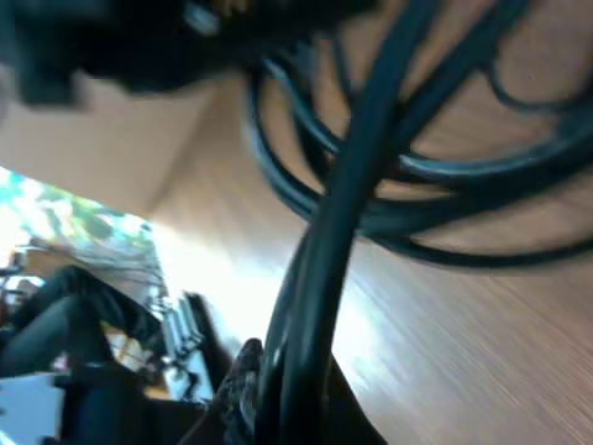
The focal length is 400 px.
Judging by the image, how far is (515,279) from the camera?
0.254 metres

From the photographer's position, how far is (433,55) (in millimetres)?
373

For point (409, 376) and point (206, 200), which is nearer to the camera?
point (409, 376)

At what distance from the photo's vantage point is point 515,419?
229 mm

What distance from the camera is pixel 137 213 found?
84.7 centimetres

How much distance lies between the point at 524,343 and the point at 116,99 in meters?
0.726

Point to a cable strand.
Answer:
(329,247)

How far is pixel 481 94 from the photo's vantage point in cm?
31.9

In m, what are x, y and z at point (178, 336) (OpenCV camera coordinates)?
(-0.150, 0.146, 0.508)

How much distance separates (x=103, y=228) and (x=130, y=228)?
165mm

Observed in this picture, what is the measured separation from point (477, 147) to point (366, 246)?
12.0 cm

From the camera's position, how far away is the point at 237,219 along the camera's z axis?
0.545m

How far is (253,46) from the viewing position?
118 mm

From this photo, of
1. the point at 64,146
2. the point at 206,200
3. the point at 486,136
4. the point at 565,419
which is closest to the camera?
the point at 565,419

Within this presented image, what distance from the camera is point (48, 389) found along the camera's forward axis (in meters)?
0.291

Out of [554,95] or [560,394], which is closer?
[560,394]

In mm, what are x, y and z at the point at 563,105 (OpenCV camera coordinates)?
(178, -78, 268)

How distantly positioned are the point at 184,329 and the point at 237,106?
0.372 m
